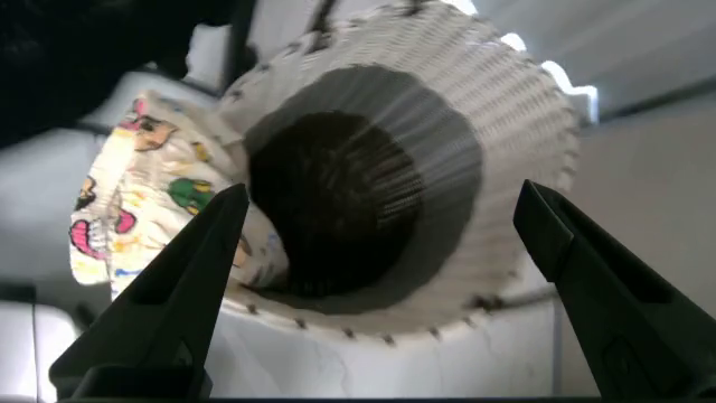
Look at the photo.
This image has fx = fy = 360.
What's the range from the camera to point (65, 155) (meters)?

Roughly 0.61 meters.

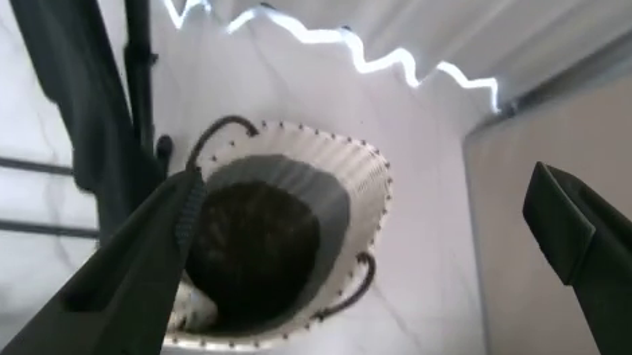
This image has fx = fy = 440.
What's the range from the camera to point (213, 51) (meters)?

Roughly 1.27 meters.

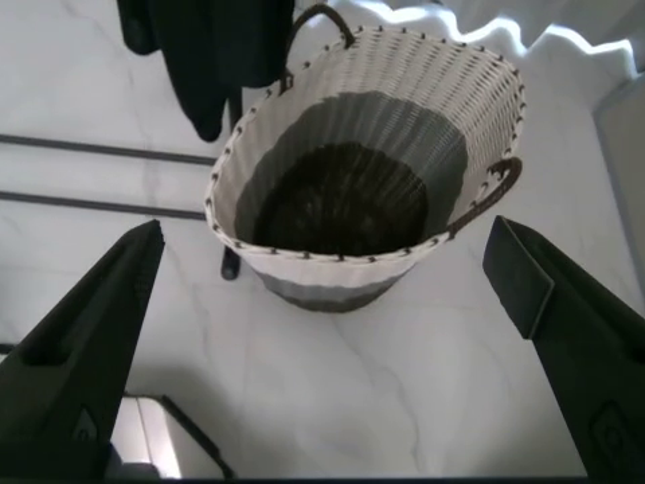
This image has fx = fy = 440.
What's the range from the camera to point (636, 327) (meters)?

Roughly 0.14 meters.

